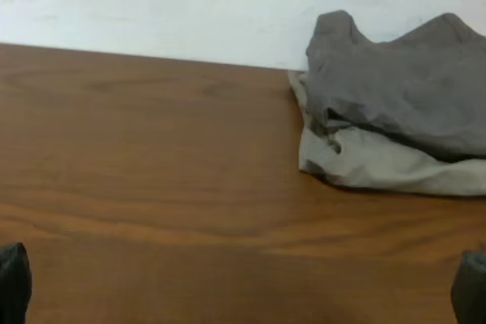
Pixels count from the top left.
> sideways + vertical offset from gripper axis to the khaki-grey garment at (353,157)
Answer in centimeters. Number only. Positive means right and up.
[9, -10]
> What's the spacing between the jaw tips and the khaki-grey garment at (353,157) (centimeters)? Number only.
28
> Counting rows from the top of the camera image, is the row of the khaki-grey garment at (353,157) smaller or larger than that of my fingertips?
smaller
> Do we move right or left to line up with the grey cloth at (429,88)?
right
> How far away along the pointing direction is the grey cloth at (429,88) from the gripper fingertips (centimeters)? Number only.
35
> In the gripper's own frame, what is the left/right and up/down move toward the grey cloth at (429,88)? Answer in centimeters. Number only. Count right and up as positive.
[19, -8]
